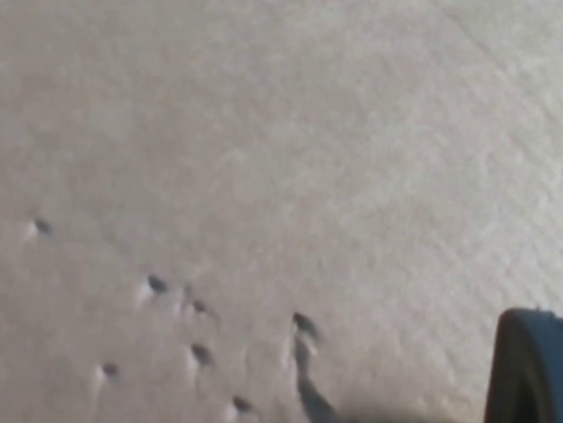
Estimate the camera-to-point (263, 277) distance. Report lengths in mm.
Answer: roughly 123 mm
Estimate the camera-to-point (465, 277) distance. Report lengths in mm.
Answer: roughly 136 mm
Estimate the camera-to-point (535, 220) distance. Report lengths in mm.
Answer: roughly 149 mm
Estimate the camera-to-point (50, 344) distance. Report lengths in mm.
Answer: roughly 106 mm
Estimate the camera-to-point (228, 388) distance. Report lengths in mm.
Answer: roughly 112 mm
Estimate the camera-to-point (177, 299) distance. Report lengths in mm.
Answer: roughly 116 mm
